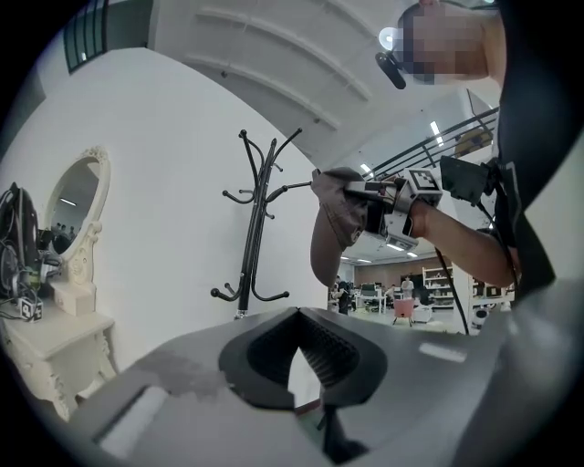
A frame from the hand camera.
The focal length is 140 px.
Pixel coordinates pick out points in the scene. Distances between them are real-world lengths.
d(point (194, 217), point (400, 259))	305.1 inches
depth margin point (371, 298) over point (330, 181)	206.0 inches
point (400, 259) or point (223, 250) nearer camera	point (223, 250)
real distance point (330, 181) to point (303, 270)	26.4 inches
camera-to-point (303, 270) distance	34.0 inches
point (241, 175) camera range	31.2 inches
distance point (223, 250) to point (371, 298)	270.8 inches
